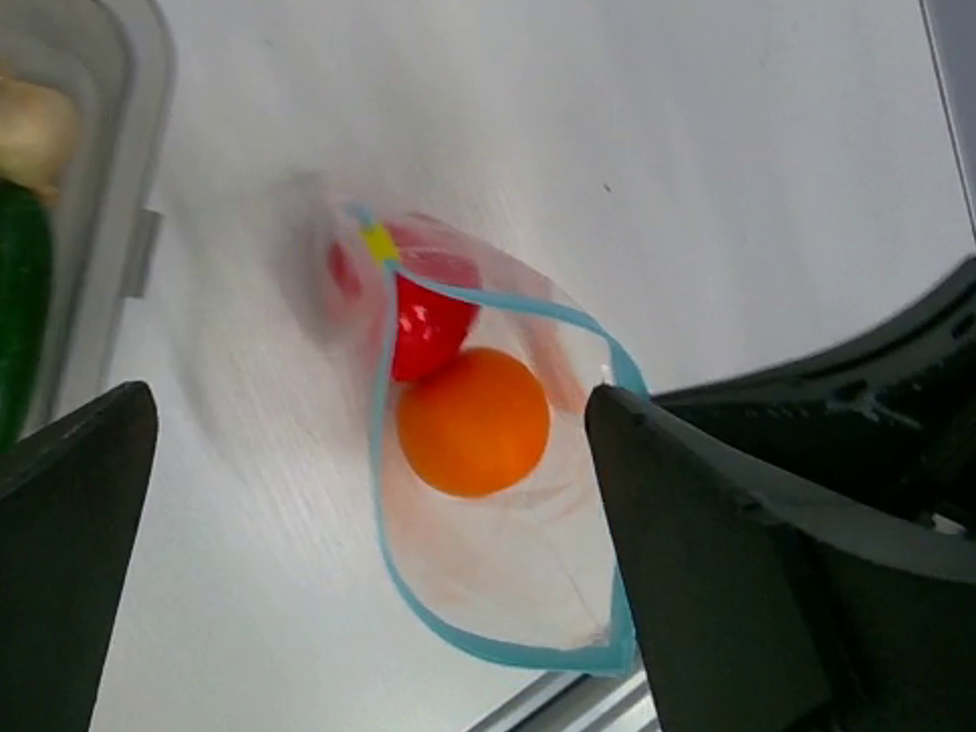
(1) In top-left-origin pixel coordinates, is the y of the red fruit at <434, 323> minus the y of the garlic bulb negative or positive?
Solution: Positive.
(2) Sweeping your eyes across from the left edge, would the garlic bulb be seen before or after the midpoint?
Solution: Before.
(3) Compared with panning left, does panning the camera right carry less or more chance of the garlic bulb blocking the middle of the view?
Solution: Less.
